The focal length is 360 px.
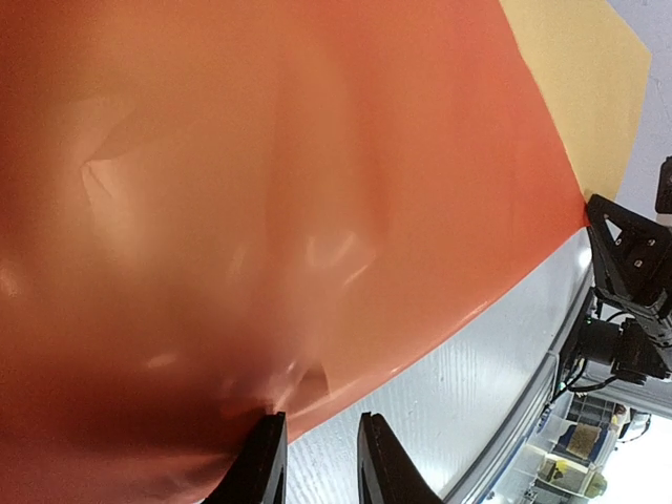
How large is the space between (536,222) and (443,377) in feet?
0.33

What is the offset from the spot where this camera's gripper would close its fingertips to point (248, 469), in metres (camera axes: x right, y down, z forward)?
(-0.017, -0.005, -0.030)

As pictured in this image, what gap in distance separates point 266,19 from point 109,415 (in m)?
0.10

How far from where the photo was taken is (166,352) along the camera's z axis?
74 millimetres

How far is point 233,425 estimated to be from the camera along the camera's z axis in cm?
8.7

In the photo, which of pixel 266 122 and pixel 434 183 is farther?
pixel 434 183

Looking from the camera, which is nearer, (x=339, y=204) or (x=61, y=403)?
(x=61, y=403)

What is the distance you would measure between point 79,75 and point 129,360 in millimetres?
61

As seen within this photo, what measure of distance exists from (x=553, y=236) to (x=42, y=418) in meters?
0.25

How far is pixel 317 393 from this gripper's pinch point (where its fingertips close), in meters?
0.01

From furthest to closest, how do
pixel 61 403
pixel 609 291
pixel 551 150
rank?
pixel 609 291, pixel 551 150, pixel 61 403

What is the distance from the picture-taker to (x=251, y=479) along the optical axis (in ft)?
0.20

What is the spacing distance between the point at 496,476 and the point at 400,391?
0.868ft

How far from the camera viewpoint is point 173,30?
0.06 m

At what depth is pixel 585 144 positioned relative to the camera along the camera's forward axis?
0.19 metres

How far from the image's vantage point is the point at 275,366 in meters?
0.09

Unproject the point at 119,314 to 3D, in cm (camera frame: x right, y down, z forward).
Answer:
(-4.4, 1.5, 6.6)

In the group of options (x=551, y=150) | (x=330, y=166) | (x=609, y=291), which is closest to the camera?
(x=330, y=166)

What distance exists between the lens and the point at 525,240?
17.2 centimetres

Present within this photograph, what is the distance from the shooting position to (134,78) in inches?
2.38

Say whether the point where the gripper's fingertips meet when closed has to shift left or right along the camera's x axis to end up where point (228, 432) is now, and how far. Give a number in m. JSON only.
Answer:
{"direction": "left", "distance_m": 0.027}

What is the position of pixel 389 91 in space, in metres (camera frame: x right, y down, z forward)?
(0.019, -0.048, 0.103)

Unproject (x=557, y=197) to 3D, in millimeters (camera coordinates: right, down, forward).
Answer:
(141, -29, 187)

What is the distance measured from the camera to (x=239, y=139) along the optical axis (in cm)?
7.8

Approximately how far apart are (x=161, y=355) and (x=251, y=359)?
24 millimetres

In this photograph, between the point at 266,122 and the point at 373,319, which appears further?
the point at 373,319

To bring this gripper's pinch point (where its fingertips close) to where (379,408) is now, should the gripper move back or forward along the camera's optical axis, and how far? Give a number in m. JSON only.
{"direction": "forward", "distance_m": 0.053}
